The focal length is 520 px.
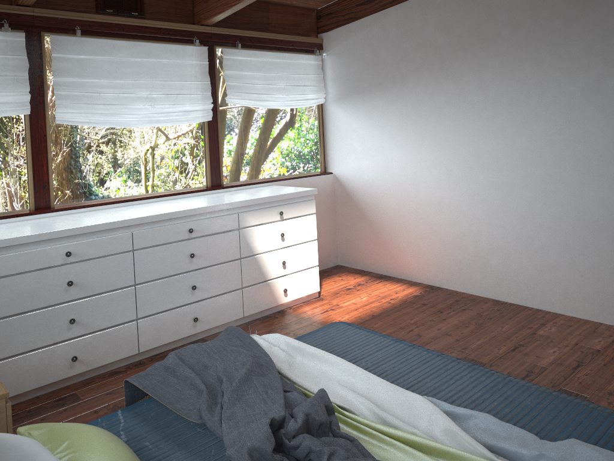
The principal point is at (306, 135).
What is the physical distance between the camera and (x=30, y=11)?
3422mm

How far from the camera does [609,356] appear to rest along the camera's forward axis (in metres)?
2.96

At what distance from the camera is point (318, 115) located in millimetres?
5179

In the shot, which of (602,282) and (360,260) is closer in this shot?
(602,282)

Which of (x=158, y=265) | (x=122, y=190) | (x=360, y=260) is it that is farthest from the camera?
(x=360, y=260)

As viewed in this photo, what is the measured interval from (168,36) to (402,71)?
197 cm

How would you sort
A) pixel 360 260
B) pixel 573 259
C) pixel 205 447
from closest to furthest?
1. pixel 205 447
2. pixel 573 259
3. pixel 360 260

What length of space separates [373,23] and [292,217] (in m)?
1.91

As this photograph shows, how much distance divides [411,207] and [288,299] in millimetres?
1326

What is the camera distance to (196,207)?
3505 mm

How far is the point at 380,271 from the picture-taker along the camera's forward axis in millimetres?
4808

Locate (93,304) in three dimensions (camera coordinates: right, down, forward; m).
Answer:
(-1.23, 0.97, 3.01)

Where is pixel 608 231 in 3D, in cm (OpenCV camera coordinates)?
(195, 62, 337)

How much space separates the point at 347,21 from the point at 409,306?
2.64m

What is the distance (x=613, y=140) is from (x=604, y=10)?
2.72 ft

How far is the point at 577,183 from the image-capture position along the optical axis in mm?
3499

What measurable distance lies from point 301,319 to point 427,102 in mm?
1988

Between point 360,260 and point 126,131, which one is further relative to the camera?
point 360,260

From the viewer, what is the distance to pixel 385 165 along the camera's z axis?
15.4 feet

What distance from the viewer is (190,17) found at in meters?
4.36

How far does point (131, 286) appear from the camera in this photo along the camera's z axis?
10.5ft

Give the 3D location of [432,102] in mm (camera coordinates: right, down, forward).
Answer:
(1030, -273, 4311)

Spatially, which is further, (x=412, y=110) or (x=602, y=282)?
(x=412, y=110)
